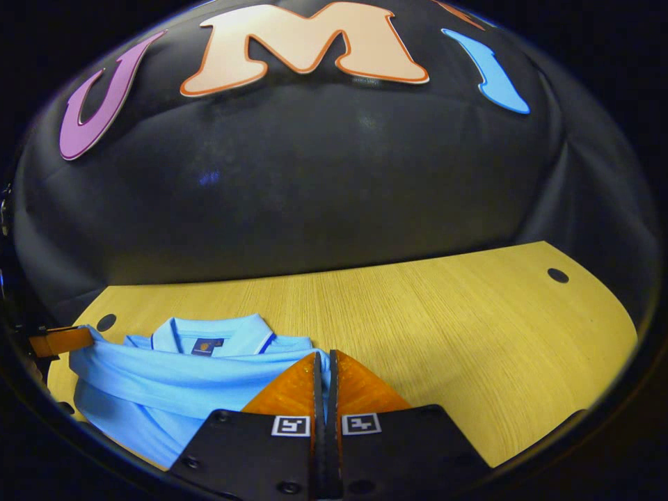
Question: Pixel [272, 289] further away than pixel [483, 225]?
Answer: nope

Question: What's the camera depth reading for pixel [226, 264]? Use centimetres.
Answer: 31.3 cm

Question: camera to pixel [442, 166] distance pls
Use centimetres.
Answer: 28.9 cm

